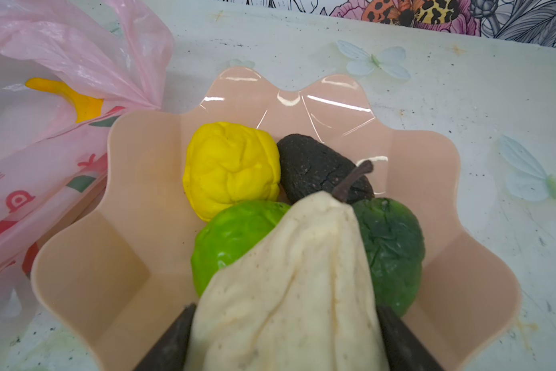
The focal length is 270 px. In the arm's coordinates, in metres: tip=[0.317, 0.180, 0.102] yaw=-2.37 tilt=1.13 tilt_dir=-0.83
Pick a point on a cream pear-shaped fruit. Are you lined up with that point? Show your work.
Cream pear-shaped fruit: pixel (297, 266)
Where the gripper would land if lowered vertically: (283, 322)
Error right in the image ≈ 0.003 m
Error up in the image ≈ 0.009 m
Image right, in the arm's axes = (cos(yaw), sin(yaw)) = (cos(-2.37), sin(-2.37)) = (-0.717, -0.697)
Image up, in the arm's axes = (-sin(yaw), cos(yaw)) = (0.697, -0.717)
Move = error right × image right + error up × image up = 0.003 × (-0.717, -0.697) + 0.009 × (0.697, -0.717) = (0.004, -0.009) m
New position = tip + move = (0.317, 0.180) + (0.004, -0.009) = (0.321, 0.171) m
Length of the move = √(0.004² + (-0.009)²) = 0.010 m
Lined up (within 0.02 m)? 0.010 < 0.02, so yes
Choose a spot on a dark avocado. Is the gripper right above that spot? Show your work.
Dark avocado: pixel (317, 166)
Where the gripper would land if lowered vertically: (283, 322)
Error right in the image ≈ 0.027 m
Error up in the image ≈ 0.098 m
Image right, in the arm's axes = (cos(yaw), sin(yaw)) = (cos(-2.37), sin(-2.37)) = (-0.717, -0.697)
Image up, in the arm's axes = (-sin(yaw), cos(yaw)) = (0.697, -0.717)
Move = error right × image right + error up × image up = 0.027 × (-0.717, -0.697) + 0.098 × (0.697, -0.717) = (0.049, -0.089) m
New position = tip + move = (0.317, 0.180) + (0.049, -0.089) = (0.366, 0.091) m
Length of the move = √(0.049² + (-0.089)²) = 0.102 m
Lined up (within 0.02 m)? 0.102 ≥ 0.02, so no
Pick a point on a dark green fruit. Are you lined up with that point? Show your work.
Dark green fruit: pixel (393, 246)
Where the gripper would land if lowered vertically: (283, 322)
Error right in the image ≈ 0.058 m
Error up in the image ≈ 0.035 m
Image right, in the arm's axes = (cos(yaw), sin(yaw)) = (cos(-2.37), sin(-2.37)) = (-0.717, -0.697)
Image up, in the arm's axes = (-sin(yaw), cos(yaw)) = (0.697, -0.717)
Move = error right × image right + error up × image up = 0.058 × (-0.717, -0.697) + 0.035 × (0.697, -0.717) = (-0.017, -0.066) m
New position = tip + move = (0.317, 0.180) + (-0.017, -0.066) = (0.300, 0.114) m
Length of the move = √((-0.017)² + (-0.066)²) = 0.068 m
Lined up (within 0.02 m)? 0.068 ≥ 0.02, so no
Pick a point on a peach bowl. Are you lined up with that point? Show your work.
Peach bowl: pixel (284, 96)
Where the gripper would land if lowered vertically: (283, 322)
Error right in the image ≈ 0.005 m
Error up in the image ≈ 0.177 m
Image right, in the arm's axes = (cos(yaw), sin(yaw)) = (cos(-2.37), sin(-2.37)) = (-0.717, -0.697)
Image up, in the arm's axes = (-sin(yaw), cos(yaw)) = (0.697, -0.717)
Move = error right × image right + error up × image up = 0.005 × (-0.717, -0.697) + 0.177 × (0.697, -0.717) = (0.120, -0.130) m
New position = tip + move = (0.317, 0.180) + (0.120, -0.130) = (0.437, 0.050) m
Length of the move = √(0.120² + (-0.130)²) = 0.177 m
Lined up (within 0.02 m)? 0.177 ≥ 0.02, so no
